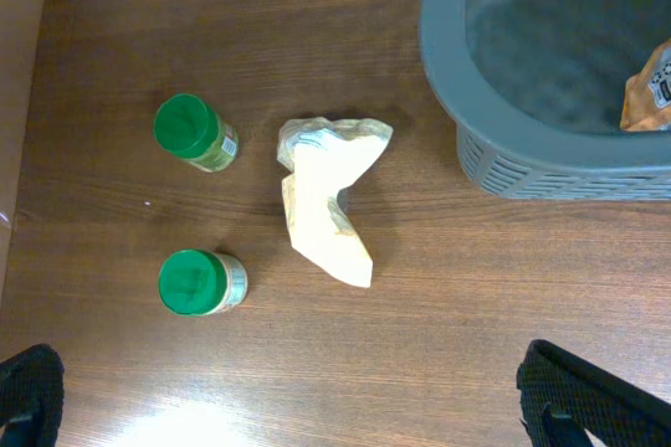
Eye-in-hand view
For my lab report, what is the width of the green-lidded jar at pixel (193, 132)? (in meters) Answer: about 0.061 m
